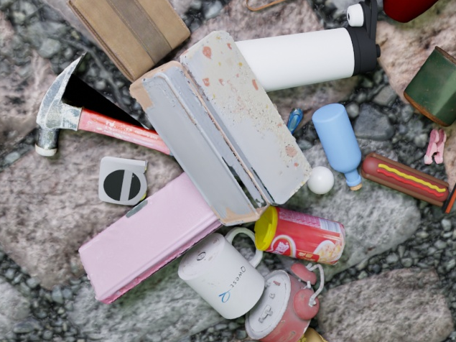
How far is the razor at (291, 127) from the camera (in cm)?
92.7
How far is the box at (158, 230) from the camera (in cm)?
92.4
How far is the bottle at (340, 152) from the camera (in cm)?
93.2
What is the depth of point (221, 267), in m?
0.922
